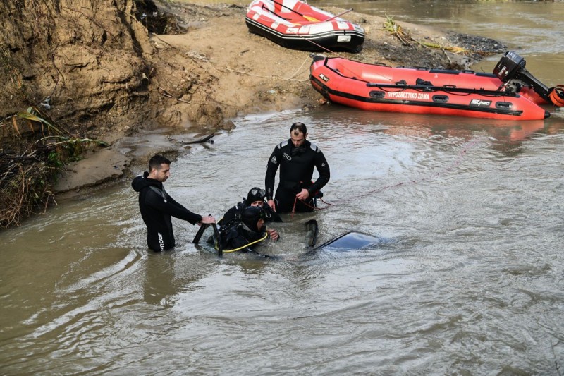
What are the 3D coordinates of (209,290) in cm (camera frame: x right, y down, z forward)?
(-68, 97, 568)

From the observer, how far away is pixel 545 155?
9992 mm

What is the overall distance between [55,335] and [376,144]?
23.7 ft

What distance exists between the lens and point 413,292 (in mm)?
5461

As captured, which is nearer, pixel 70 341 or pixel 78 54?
pixel 70 341

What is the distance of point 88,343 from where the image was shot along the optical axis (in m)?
4.82

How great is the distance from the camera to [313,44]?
15602mm

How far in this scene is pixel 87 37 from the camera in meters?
11.5

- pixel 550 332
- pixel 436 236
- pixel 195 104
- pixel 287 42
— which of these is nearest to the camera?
pixel 550 332

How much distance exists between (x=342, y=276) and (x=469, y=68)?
41.9 ft

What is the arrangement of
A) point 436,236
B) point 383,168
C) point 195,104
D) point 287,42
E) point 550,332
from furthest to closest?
point 287,42
point 195,104
point 383,168
point 436,236
point 550,332

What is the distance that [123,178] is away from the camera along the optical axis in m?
9.20

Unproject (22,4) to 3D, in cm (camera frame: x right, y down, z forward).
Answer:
(-459, -325, 1067)

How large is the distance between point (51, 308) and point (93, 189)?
3.59 metres

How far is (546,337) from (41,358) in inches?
154

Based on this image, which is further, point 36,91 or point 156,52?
point 156,52

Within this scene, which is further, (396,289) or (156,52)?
(156,52)

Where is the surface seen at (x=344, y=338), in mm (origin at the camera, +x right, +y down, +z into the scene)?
(496, 1198, 4785)

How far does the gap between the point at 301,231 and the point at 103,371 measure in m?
3.23

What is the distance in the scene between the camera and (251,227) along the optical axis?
628 cm

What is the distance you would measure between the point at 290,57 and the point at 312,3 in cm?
1566

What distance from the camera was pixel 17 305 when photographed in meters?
5.48

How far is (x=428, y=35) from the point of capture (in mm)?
19312
